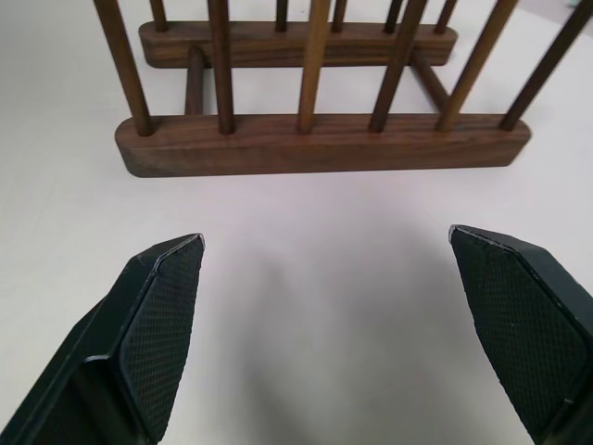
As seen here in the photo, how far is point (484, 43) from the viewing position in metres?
0.16

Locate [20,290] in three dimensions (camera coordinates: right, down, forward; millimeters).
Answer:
(-103, 26, 137)

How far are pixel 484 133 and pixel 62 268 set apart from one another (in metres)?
0.20

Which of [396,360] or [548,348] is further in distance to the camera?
[396,360]

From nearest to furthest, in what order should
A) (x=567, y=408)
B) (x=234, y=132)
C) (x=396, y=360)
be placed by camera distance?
(x=567, y=408) → (x=396, y=360) → (x=234, y=132)

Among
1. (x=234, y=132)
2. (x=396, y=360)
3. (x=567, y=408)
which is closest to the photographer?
(x=567, y=408)

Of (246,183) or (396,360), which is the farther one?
(246,183)

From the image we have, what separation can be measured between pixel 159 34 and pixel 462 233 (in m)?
0.22

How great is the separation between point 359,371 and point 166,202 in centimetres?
11.0

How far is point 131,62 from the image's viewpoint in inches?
5.66

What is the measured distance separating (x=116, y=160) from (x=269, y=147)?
7.9 centimetres

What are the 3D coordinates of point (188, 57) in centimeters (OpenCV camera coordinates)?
(-6.5, -10.5, 23.0)

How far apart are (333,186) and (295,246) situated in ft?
0.13

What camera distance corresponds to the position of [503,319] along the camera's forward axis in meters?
0.08

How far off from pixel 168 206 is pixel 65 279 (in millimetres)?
51

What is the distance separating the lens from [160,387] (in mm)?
69

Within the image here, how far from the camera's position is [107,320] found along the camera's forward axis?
0.06m

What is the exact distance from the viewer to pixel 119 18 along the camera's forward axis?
0.13 m

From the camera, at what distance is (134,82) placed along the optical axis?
0.487 ft

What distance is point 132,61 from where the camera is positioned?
0.474 feet

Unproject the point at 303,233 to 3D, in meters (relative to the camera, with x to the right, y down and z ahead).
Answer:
(0.005, 0.005, 0.161)

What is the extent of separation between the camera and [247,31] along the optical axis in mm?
237

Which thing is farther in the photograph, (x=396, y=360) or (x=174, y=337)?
(x=396, y=360)
